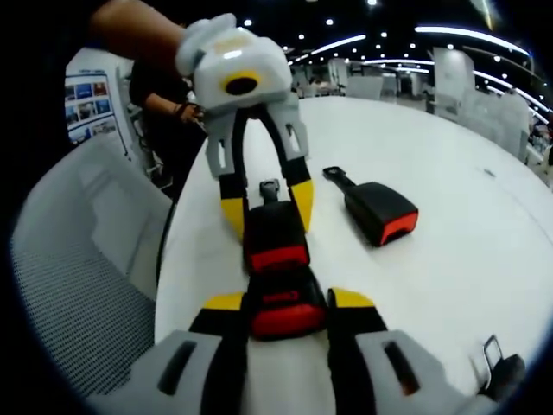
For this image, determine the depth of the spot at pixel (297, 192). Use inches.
6.3 in.
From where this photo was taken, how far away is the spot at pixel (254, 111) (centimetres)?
14.9 cm.
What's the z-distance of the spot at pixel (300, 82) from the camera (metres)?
5.008 m.
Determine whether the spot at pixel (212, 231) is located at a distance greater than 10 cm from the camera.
Yes.
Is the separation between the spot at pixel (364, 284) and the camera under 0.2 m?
Yes.
